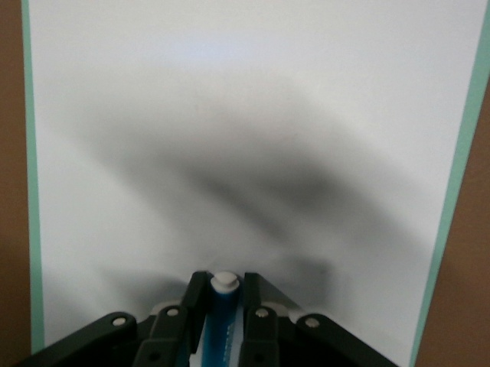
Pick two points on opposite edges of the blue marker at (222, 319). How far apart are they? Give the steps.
Actual size ≈ 1.4 cm
Endpoints: (207, 318), (234, 321)
Size in the image = √((234 − 207)² + (321 − 318)²) = 27 px
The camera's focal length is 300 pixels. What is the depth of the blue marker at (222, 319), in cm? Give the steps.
Distance = focal length × actual size / size in the image = 300 × 1.4 / 27 = 15.6 cm
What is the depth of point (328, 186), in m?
0.147
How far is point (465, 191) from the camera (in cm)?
14.2
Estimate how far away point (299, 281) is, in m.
0.156
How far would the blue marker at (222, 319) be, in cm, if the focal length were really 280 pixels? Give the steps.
Distance = focal length × actual size / size in the image = 280 × 1.4 / 27 = 14.5 cm
